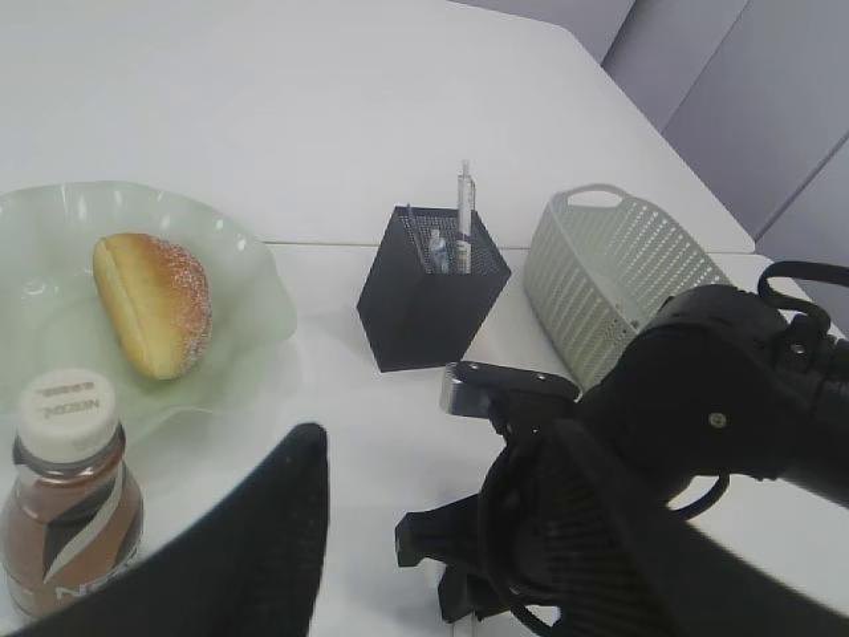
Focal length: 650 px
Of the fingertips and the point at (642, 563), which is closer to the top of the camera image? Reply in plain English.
The fingertips are closer to the top edge than the point at (642, 563).
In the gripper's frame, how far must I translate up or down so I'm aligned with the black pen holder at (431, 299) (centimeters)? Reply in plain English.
Move the gripper 9.2 centimeters down.
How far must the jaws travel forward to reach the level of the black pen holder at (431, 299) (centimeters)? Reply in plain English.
32.1 centimeters from the fingertips.
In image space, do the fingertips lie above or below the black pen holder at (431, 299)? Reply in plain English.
In the image, the fingertips are below the black pen holder at (431, 299).
